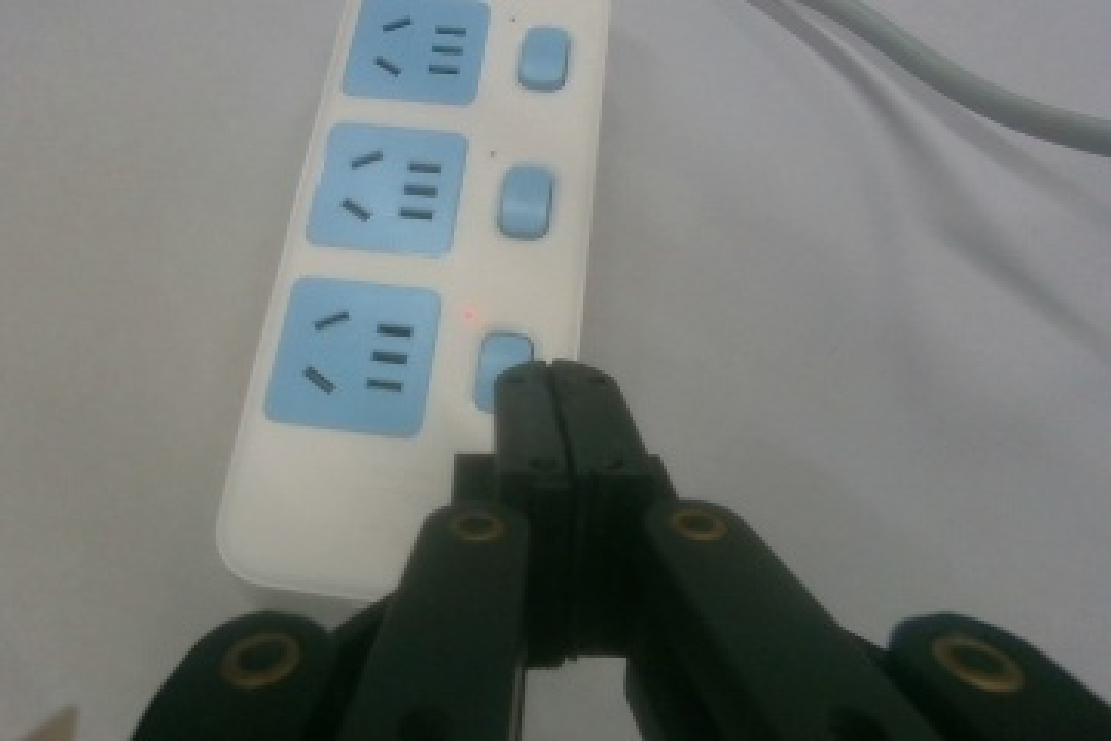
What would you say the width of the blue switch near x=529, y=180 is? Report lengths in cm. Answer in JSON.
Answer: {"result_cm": 1.1}
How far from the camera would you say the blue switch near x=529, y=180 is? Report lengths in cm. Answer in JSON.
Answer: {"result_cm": 15.8}
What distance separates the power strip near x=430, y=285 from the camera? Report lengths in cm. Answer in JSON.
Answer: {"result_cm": 15.1}
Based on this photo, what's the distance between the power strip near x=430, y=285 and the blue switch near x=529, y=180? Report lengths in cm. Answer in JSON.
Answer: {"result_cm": 3.5}
